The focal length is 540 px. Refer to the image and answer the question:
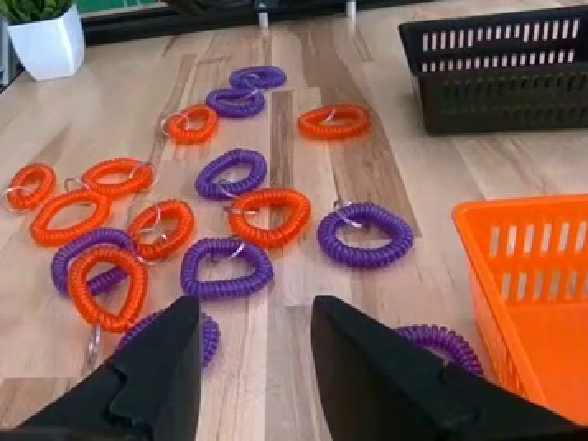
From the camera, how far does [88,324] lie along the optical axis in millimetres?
279

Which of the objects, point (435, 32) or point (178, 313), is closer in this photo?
point (178, 313)

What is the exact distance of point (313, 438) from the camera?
22.3 cm

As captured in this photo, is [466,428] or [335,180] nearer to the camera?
[466,428]

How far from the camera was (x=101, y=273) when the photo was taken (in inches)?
11.62

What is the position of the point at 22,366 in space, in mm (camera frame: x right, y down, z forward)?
(-141, 76, 258)

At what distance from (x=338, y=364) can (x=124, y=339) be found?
0.198m

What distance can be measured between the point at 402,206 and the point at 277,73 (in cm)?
24.6

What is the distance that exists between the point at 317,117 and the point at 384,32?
0.219 metres

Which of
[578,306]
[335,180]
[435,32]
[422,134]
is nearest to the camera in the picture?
[578,306]

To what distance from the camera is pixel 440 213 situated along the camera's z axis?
0.339 meters

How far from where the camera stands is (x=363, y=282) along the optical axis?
0.295m

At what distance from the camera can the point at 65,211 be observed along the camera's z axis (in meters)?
0.366

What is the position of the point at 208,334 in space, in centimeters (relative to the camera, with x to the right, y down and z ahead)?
(-4.3, 5.6, 25.9)

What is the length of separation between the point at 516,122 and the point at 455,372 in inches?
14.26

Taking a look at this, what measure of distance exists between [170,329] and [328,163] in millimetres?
318

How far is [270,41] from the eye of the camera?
62.1cm

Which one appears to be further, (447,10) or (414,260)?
(447,10)

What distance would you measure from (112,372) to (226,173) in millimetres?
332

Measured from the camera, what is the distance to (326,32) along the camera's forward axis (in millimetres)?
628

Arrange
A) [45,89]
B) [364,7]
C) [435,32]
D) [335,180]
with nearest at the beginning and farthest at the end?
[335,180] < [435,32] < [45,89] < [364,7]

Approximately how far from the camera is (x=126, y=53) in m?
0.647

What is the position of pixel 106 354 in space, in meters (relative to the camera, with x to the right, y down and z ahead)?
(-0.095, 0.068, 0.259)
